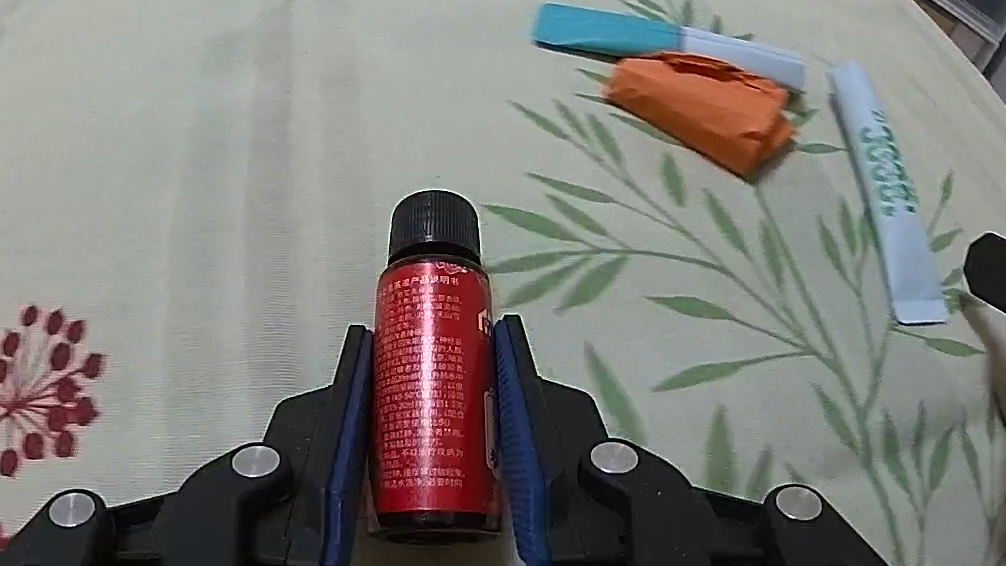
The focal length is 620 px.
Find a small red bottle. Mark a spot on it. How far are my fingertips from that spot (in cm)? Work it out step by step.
Where the fingertips would meet: pixel (432, 352), depth: about 13.1 cm
Small red bottle: pixel (434, 401), depth: about 9.7 cm
Forward = object depth - fingertip depth = 9.7 - 13.1 = -3.4 cm
Right of the fingertips: about 0.0 cm
Down from the fingertips: about -0.1 cm
Total distance = sqrt(forward^2 + right^2 + down^2) = sqrt((-3.4)^2 + 0.0^2 + (-0.1)^2) = 3.4 cm
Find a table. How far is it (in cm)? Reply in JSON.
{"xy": [225, 120], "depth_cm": 17.2}
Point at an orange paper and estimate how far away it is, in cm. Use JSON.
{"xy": [699, 110], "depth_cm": 16.4}
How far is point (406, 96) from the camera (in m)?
0.18
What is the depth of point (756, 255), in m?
0.14
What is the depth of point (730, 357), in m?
0.13
